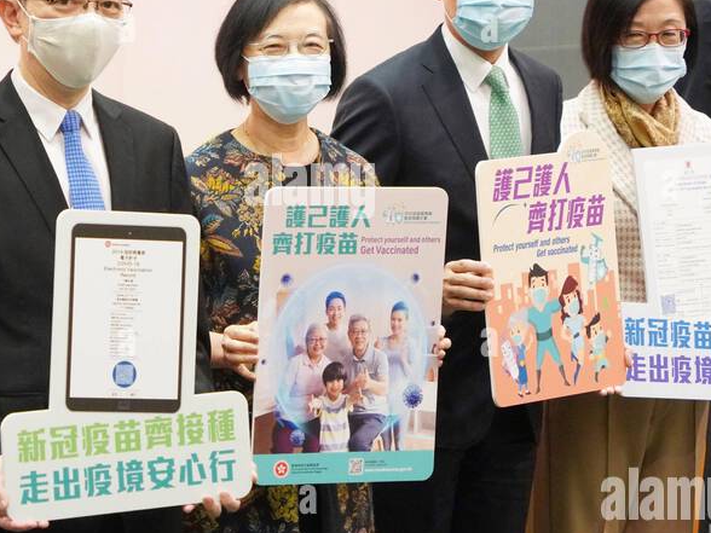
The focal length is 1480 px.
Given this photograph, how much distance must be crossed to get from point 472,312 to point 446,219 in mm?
296

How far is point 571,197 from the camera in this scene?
122 inches

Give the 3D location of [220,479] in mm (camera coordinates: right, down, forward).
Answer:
(-242, 381, 2649)

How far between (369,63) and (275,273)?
160 inches

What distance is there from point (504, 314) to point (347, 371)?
40 centimetres

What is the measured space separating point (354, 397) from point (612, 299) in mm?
657

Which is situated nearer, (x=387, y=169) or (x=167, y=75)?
(x=387, y=169)

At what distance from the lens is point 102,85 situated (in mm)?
6360

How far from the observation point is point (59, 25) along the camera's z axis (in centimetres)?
265

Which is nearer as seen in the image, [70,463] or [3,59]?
[70,463]

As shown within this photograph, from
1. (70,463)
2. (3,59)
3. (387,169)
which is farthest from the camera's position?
(3,59)

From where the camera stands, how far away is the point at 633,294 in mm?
3292

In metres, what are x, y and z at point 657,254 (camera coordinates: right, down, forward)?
(0.65, -0.03, 3.22)

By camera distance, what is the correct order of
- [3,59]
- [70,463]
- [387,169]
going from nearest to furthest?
1. [70,463]
2. [387,169]
3. [3,59]

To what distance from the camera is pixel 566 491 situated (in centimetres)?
333

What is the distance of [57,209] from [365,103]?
808 mm

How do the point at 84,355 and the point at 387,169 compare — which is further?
the point at 387,169

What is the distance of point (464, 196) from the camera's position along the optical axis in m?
3.12

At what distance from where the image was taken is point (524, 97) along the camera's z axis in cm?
329

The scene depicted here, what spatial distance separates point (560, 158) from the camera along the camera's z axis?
10.1 ft

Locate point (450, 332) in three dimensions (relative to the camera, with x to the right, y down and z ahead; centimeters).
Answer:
(20, 14, 317)

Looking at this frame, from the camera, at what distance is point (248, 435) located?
2.67 m

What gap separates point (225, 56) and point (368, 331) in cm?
63
